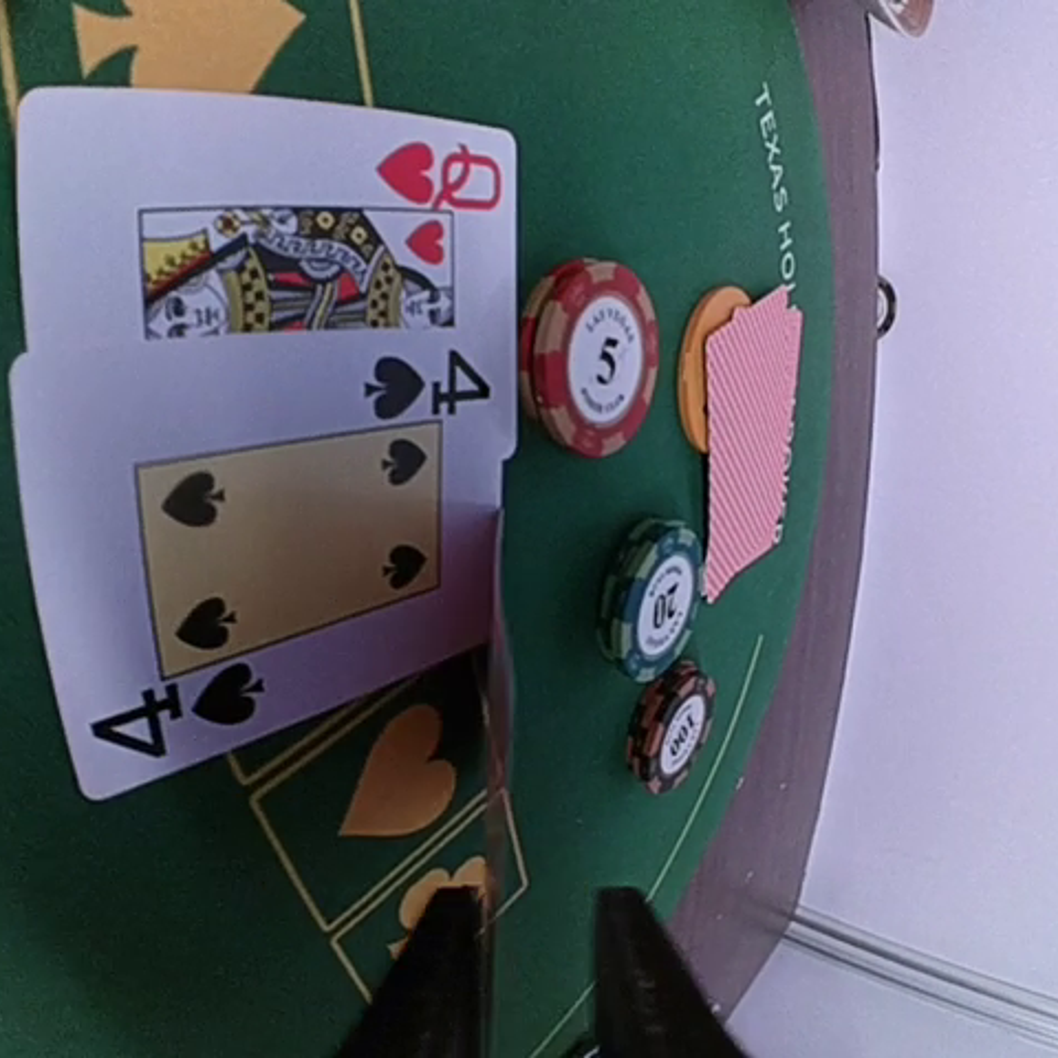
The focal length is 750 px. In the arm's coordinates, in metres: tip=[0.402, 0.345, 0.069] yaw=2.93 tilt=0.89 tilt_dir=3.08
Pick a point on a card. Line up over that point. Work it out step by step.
Card: at (261, 534)
Where the gripper would land: (312, 784)
Offset right in the image ~ -0.003 m
Offset up in the image ~ 0.047 m
Image right, in the arm's axes = (cos(yaw), sin(yaw)) = (cos(2.93), sin(2.93)) = (-0.978, 0.210)
Image up, in the arm's axes = (-sin(yaw), cos(yaw)) = (-0.210, -0.978)
Move = offset right * image right + offset up * image up = -0.003 * (-0.978, 0.210) + 0.047 * (-0.210, -0.978) = (-0.007, -0.047) m
Goal = tip + move = (0.402, 0.345) + (-0.007, -0.047) = (0.395, 0.298) m
Length of the move = sqrt((-0.007)**2 + (-0.047)**2) = 0.048 m
Already lined up (within 0.02 m)? 0.048 >= 0.02, so no
